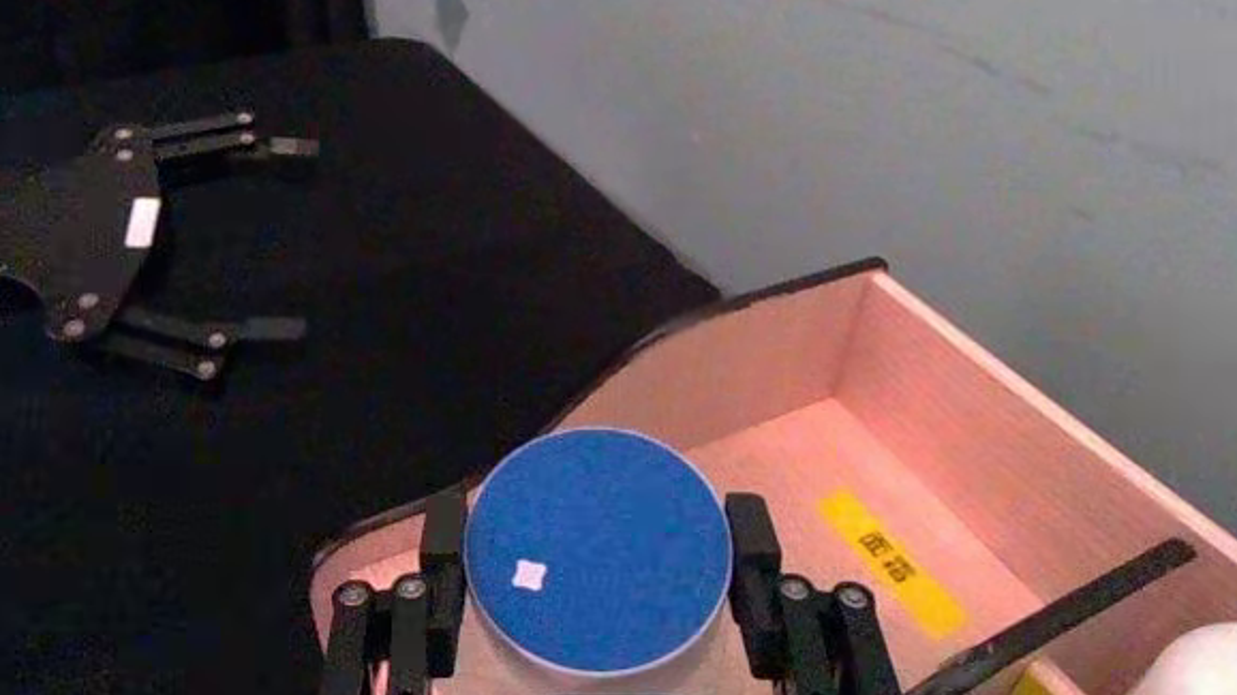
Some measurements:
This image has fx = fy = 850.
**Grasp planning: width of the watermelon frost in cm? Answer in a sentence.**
The watermelon frost is approximately 4.7 cm in width.

